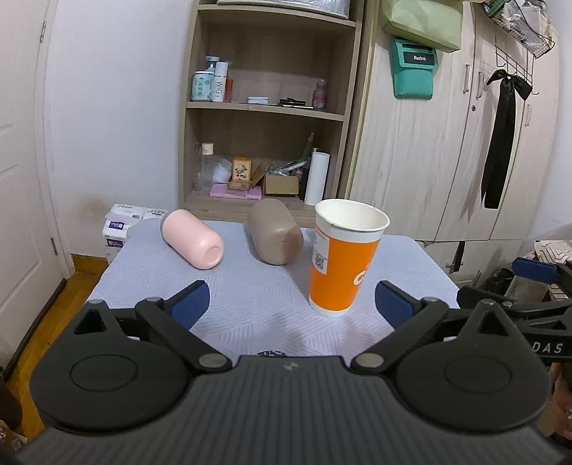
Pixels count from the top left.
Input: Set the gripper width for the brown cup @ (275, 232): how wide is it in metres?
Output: approximately 0.073 m
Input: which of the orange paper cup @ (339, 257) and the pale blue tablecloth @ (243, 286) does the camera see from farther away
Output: the pale blue tablecloth
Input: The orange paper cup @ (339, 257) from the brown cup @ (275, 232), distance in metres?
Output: approximately 0.130 m
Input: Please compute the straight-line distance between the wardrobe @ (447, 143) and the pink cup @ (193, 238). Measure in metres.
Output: approximately 0.791 m
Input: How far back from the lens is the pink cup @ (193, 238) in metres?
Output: approximately 0.358 m
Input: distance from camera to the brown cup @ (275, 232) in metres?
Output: approximately 0.387 m
